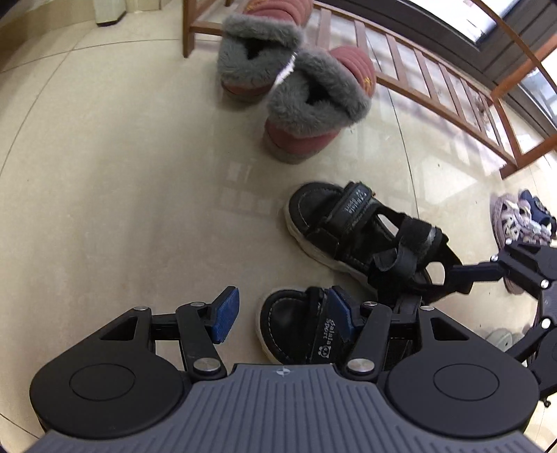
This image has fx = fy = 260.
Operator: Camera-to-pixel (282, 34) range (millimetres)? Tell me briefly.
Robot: I'd estimate 199 millimetres.
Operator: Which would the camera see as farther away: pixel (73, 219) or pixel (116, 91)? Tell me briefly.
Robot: Probably pixel (116, 91).
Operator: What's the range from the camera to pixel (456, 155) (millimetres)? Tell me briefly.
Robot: The camera is 394 millimetres from pixel (456, 155).
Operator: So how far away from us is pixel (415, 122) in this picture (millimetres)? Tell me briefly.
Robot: That's 385 millimetres.
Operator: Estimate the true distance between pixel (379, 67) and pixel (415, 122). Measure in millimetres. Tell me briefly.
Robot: About 144 millimetres, straight-line.
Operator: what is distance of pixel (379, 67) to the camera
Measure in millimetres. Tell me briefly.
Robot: It's about 418 millimetres away.
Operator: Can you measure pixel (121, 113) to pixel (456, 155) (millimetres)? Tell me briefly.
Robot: About 540 millimetres apart.
